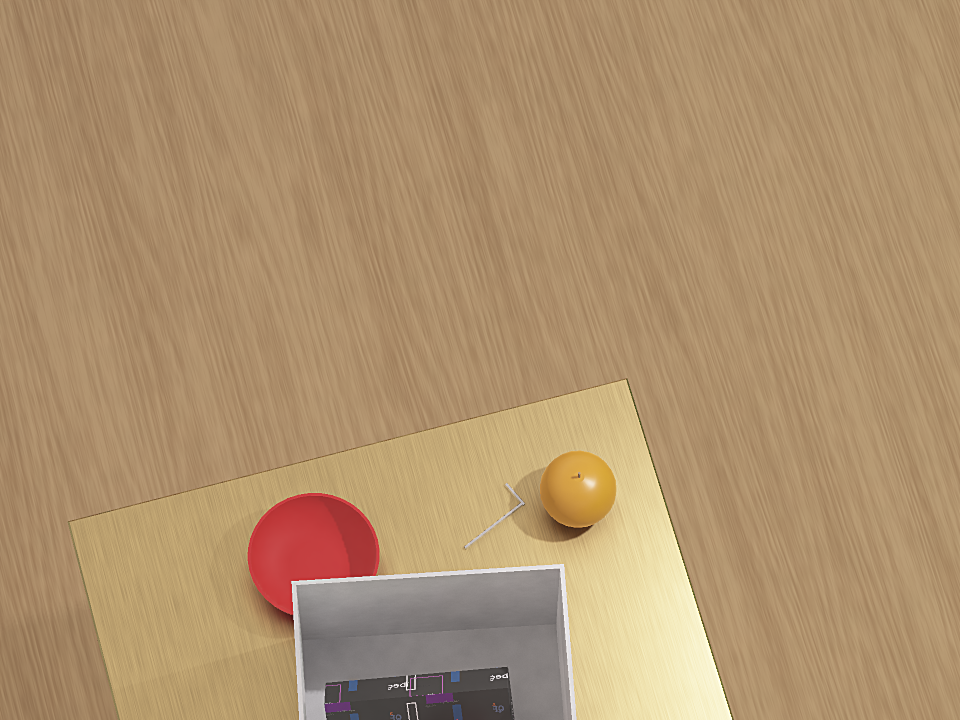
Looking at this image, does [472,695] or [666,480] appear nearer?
[472,695]

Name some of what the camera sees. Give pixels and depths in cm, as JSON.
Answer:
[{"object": "hex key", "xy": [501, 519], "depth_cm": 425.3}]

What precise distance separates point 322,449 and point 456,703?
4.020 feet

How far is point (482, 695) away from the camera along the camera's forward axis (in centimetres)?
407.3

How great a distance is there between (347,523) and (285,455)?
1.035 meters

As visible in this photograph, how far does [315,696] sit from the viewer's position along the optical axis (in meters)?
4.184

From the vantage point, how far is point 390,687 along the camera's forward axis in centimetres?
409.1

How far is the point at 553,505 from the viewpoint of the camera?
4.208 m

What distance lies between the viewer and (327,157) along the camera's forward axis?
17.781 feet

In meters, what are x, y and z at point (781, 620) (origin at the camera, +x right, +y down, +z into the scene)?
(0.368, 0.318, 5.190)

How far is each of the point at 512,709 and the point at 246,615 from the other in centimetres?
29.7

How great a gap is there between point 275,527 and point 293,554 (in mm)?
32

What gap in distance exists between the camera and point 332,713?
4.083 m

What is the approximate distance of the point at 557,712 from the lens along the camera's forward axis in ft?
13.709

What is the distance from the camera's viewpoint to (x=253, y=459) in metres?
5.265

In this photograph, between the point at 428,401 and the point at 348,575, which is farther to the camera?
the point at 428,401

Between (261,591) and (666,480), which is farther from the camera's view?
(666,480)

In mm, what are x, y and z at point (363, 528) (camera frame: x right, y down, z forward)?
(-116, 167, 4229)
